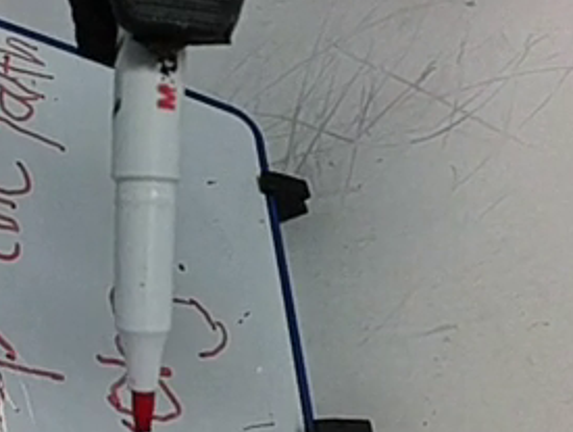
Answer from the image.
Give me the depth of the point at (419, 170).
42.1 cm.

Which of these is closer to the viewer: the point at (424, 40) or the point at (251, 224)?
The point at (251, 224).

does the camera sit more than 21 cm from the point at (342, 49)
Yes.

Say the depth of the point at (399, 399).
34.4 cm.

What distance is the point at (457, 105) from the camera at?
43.9 cm.

